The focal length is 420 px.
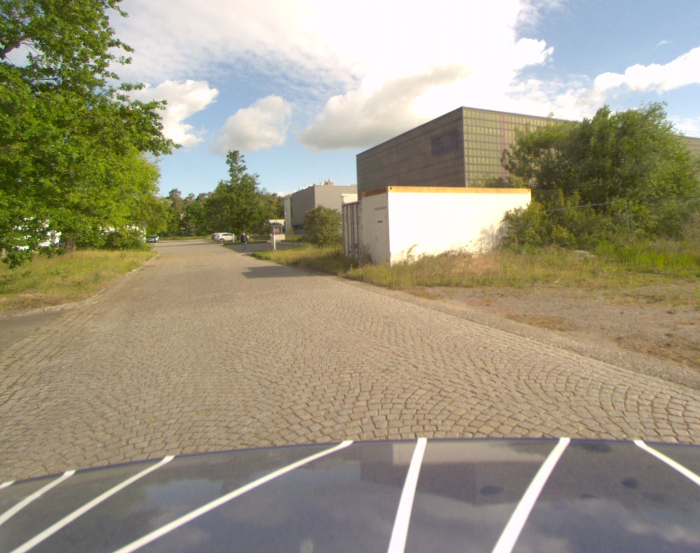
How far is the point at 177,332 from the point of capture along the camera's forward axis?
8.15 m

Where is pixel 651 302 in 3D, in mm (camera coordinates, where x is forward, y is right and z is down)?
(7288, 5773, 540)

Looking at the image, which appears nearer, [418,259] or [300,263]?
[418,259]

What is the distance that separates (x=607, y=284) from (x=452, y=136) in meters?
25.2

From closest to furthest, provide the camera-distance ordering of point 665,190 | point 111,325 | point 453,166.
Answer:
point 111,325, point 665,190, point 453,166

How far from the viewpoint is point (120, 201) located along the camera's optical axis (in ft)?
96.2

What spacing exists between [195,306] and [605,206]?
15.8m

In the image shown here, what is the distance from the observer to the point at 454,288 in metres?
10.1

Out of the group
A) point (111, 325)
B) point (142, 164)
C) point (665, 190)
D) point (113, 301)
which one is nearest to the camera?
point (111, 325)

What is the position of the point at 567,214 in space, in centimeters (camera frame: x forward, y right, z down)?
(1514, 855, -236)

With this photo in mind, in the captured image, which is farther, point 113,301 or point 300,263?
point 300,263

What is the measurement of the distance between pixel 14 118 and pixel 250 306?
5.52 m

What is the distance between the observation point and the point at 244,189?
225ft

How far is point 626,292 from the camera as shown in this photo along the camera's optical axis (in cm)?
784

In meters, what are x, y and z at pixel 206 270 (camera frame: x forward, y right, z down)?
(20.70, -6.23, -0.37)

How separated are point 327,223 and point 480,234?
1659cm

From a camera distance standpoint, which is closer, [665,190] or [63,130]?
[63,130]

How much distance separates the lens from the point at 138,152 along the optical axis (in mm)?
12110

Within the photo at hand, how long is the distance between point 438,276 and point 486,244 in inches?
189

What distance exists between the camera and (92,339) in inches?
328

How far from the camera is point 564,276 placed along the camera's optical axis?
1040 cm

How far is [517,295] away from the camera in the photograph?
8.87 metres

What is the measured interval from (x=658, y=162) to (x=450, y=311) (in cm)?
1331
